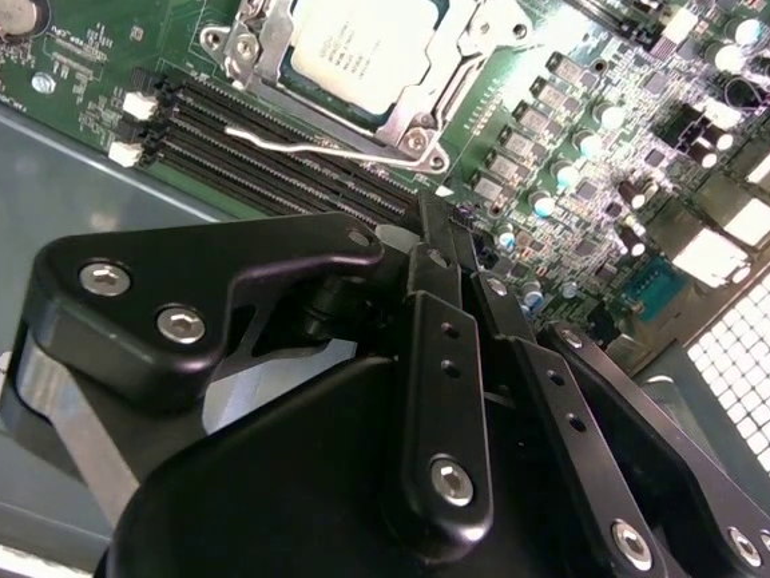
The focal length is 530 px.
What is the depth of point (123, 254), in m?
0.076
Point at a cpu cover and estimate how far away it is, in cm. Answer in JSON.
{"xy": [471, 38], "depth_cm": 18.2}
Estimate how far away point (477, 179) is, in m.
0.207
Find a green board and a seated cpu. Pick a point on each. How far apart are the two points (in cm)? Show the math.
Green board: at (90, 58), depth ≈ 19.5 cm
Seated cpu: at (362, 31), depth ≈ 17.9 cm
Gap in the image plane ≈ 10.3 cm
Depth gap = 19.5 − 17.9 = 1.6 cm
Total distance = √(gap in the image plane² + depth gap²) = √(10.3² + 1.6²) = 10.4 cm
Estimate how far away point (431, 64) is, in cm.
18.5
